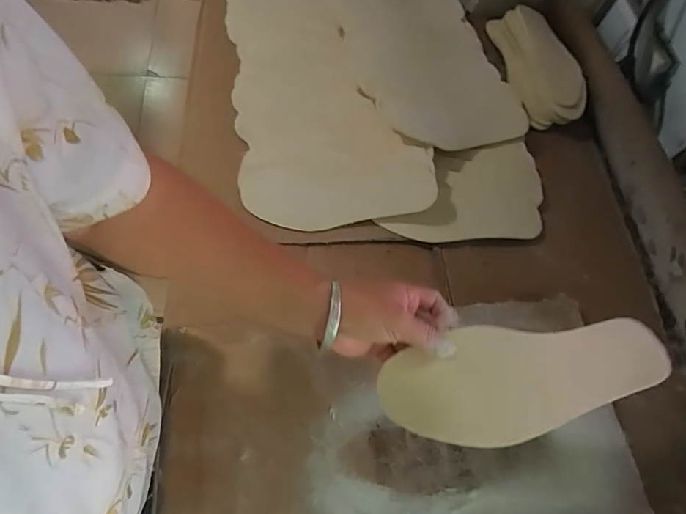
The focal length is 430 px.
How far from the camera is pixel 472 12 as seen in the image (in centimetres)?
94.4

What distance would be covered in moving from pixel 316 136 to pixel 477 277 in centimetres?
32.8

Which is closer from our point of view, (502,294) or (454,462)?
(454,462)

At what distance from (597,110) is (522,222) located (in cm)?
28.0

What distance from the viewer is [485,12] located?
0.94 m

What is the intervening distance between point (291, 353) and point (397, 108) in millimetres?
415

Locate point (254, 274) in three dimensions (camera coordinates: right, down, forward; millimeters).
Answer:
(-76, 15, 370)

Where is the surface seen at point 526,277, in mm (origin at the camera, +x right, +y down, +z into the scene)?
(273, 30, 638)

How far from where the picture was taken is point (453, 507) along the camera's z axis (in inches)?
19.28

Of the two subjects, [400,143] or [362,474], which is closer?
[362,474]

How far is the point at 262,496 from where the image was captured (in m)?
0.48

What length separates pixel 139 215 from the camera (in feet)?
1.14

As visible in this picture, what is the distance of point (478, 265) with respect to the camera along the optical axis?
2.121ft

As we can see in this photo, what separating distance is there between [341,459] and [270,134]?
1.581 feet

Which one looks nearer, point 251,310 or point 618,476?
point 251,310

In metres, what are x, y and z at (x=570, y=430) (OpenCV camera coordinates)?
(0.273, 0.208, 0.516)

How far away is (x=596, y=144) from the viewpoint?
0.79 meters

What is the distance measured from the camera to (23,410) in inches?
8.00

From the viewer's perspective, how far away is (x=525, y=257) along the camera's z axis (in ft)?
2.16

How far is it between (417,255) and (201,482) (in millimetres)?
406

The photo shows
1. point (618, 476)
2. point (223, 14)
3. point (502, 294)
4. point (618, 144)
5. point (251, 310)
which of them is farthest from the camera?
point (223, 14)

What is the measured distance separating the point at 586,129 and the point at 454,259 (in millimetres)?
391

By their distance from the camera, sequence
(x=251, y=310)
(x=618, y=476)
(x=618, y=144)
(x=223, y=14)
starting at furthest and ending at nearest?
(x=223, y=14), (x=618, y=144), (x=618, y=476), (x=251, y=310)
